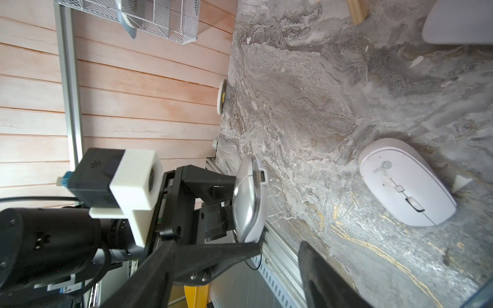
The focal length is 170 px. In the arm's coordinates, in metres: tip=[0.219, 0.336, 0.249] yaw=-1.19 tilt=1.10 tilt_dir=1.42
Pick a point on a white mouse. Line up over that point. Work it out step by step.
White mouse: at (403, 182)
Where the gripper would land: (392, 199)
Offset right in the picture ≈ 0.010 m
Offset up in the picture ≈ 0.021 m
Picture right, in the arm's axes = (cos(yaw), sin(yaw)) = (cos(-1.19), sin(-1.19)) = (0.372, -0.928)
Picture up, in the arm's axes = (-sin(yaw), cos(yaw)) = (0.928, 0.372)
Move = offset right × picture right + offset up × picture up = 0.010 × (0.372, -0.928) + 0.021 × (0.928, 0.372) = (0.023, -0.001) m
New position = tip + move = (0.219, 0.336) + (0.023, -0.001) = (0.242, 0.335) m
Length of the move = √(0.023² + (-0.001)²) = 0.023 m
Lined up before moving (within 0.02 m)? 0.023 ≥ 0.02, so no
